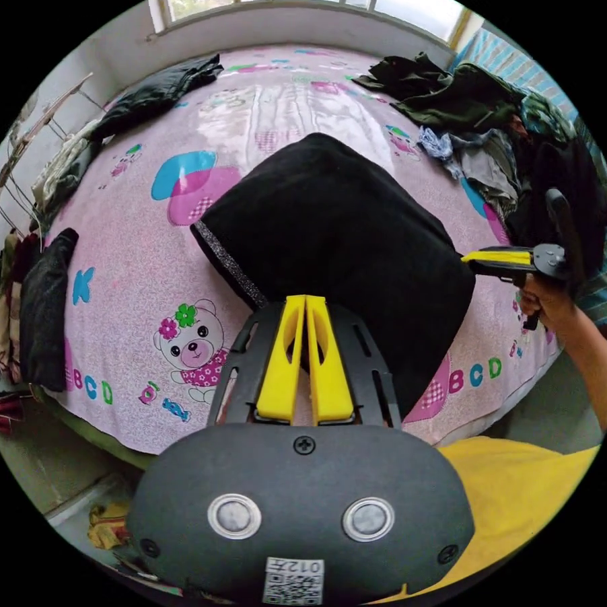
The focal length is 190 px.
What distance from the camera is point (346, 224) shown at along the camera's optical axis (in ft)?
0.57

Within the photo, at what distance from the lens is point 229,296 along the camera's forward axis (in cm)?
21.3

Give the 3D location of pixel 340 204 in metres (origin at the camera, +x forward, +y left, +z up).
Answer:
(0.175, -0.038, 0.100)

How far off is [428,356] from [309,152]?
0.27 meters

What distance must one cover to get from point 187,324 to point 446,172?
55.7 cm

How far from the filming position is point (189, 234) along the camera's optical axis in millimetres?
220

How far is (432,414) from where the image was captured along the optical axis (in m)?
0.20

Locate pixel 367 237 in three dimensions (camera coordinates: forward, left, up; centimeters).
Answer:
(17.7, -6.5, 6.6)

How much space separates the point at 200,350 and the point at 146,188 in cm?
31.2

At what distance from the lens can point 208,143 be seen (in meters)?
0.25

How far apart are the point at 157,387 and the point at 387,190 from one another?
37.8cm

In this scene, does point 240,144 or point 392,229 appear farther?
point 240,144

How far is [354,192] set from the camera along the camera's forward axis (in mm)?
181

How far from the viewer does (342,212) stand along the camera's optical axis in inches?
6.87

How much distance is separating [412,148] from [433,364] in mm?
424

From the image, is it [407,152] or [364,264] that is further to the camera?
[407,152]

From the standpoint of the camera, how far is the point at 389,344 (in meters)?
0.17

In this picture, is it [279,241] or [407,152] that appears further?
[407,152]

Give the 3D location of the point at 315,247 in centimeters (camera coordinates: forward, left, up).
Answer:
(17.1, -1.2, 5.1)

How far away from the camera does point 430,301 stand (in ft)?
0.59

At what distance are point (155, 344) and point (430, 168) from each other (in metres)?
0.57
